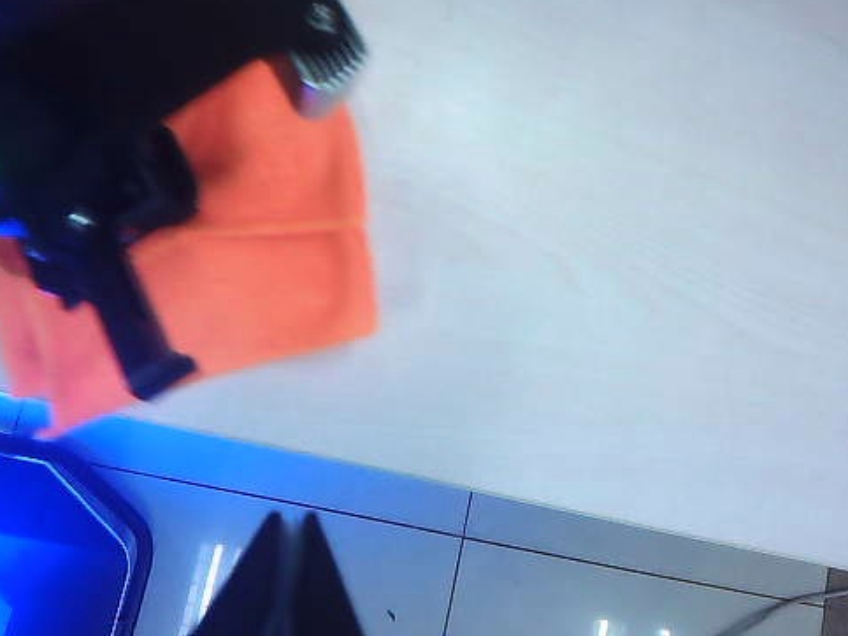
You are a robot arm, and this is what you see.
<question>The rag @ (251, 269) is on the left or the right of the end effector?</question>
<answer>Left.</answer>
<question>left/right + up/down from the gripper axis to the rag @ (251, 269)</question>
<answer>Left: 43 millimeters, down: 113 millimeters.</answer>
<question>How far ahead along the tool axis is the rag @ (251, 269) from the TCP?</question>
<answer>Around 209 millimeters.</answer>
